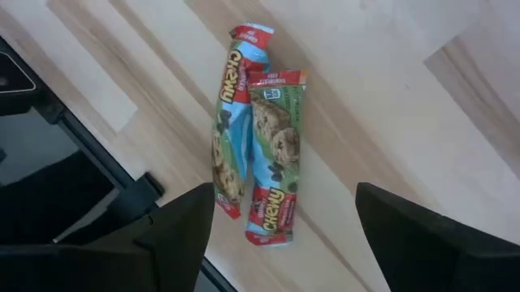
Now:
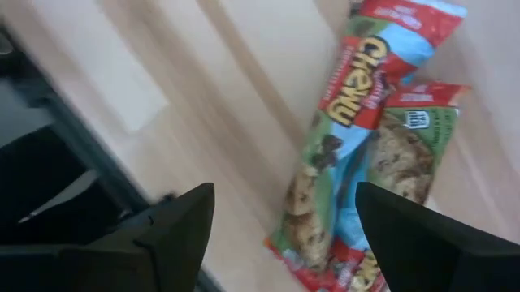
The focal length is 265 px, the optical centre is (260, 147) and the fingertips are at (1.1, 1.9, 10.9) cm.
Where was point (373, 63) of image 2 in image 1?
[235, 64]
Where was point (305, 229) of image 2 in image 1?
[222, 175]
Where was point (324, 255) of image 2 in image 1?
[237, 190]
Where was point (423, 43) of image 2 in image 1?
[259, 50]
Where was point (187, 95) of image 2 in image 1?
[148, 102]
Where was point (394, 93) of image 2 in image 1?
[252, 80]
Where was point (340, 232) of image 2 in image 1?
[256, 179]
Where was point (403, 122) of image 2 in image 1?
[261, 96]
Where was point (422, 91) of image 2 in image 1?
[275, 77]
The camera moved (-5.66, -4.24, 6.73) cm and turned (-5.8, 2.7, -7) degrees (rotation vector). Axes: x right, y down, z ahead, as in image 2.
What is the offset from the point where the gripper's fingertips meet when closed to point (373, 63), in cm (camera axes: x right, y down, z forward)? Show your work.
In image 1: (235, 64)
Lens distortion: small
With the camera's turn undone = (235, 64) rotated by (5.8, -2.7, 7) degrees = (234, 30)
Shift in x = 234 - 373 = -139 px
Pixels from centre = 234 - 260 = -26 px
Depth = (focal length * move right - pixels from centre * move ahead) / shift = (265 * (-5.66) - (-26) * 6.73) / (-139) = (-1499.9 - (-174.98)) / (-139) = -1324.92 / (-139) = 9.5 cm
Right of the camera = (x - centre x) * depth / focal length = (373 - 260) * 9.5 / 265 = 4.1 cm
Down from the camera = (y - centre y) * depth / focal length = (63 - 147) * 9.5 / 265 = -3.0 cm
From the fingertips = (right, down, depth) - fingertips = (4.1, -3.0, 9.5) - (1.1, 1.9, 10.9) = (3.0, -4.9, -1.4) cm
Would the fingertips close on that exact spot? no
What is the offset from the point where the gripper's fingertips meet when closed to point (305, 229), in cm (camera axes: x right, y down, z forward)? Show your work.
In image 1: (222, 175)
Lens distortion: small
With the camera's turn undone = (222, 175) rotated by (5.8, -2.7, 7) degrees = (208, 143)
Shift in x = 208 - 305 = -97 px
Pixels from centre = 208 - 260 = -52 px
Depth = (focal length * move right - pixels from centre * move ahead) / shift = (265 * (-5.66) - (-52) * 6.73) / (-97) = (-1499.9 - (-349.96)) / (-97) = -1149.94 / (-97) = 11.9 cm
Right of the camera = (x - centre x) * depth / focal length = (305 - 260) * 11.9 / 265 = 2.0 cm
Down from the camera = (y - centre y) * depth / focal length = (229 - 147) * 11.9 / 265 = 3.7 cm
From the fingertips = (right, down, depth) - fingertips = (2.0, 3.7, 11.9) - (1.1, 1.9, 10.9) = (0.9, 1.8, 1.0) cm
Would the fingertips close on that exact spot? no
